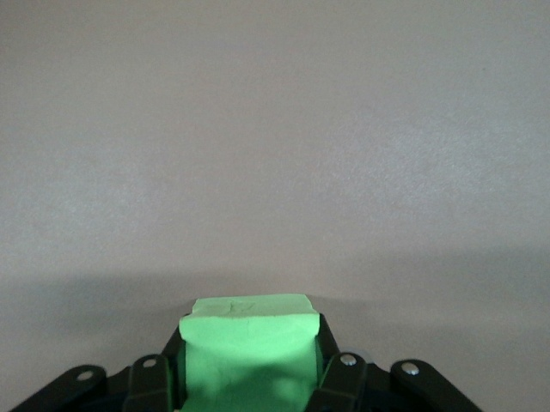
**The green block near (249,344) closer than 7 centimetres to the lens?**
No.

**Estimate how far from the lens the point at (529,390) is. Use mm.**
That's 186 millimetres.

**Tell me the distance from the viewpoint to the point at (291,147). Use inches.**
Roughly 7.7 inches.

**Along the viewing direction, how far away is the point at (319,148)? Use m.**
Looks like 0.196 metres.

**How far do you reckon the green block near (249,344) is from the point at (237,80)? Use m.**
Roughly 0.149 metres in a straight line.

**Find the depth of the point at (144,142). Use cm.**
It's 19.7 centimetres away.

